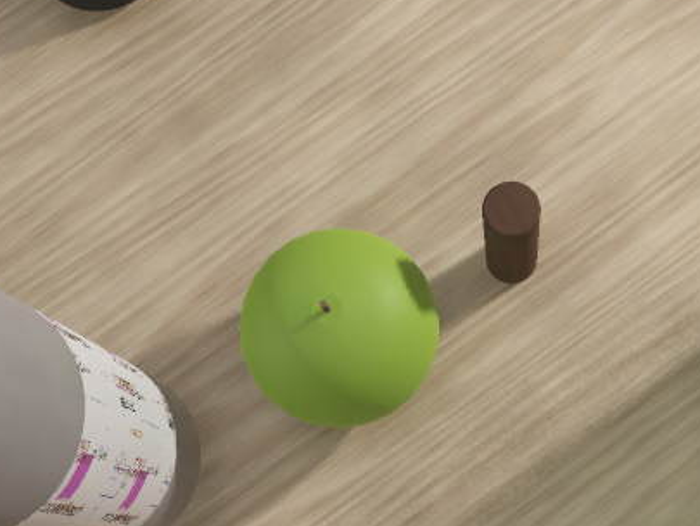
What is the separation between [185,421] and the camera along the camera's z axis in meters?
0.529

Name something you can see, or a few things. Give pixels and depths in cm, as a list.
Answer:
- cylinder (510, 230): 47.0 cm

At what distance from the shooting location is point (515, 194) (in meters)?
0.473

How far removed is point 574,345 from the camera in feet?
1.752

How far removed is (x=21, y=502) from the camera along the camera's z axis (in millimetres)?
376

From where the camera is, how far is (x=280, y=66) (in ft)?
1.896

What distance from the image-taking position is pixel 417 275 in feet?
1.630

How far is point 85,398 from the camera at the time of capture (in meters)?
0.398

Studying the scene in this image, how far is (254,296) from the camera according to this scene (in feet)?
1.620
